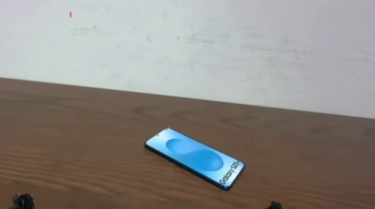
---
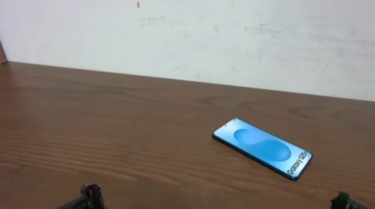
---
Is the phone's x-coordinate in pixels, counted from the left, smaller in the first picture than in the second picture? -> yes
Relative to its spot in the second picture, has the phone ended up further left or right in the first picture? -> left
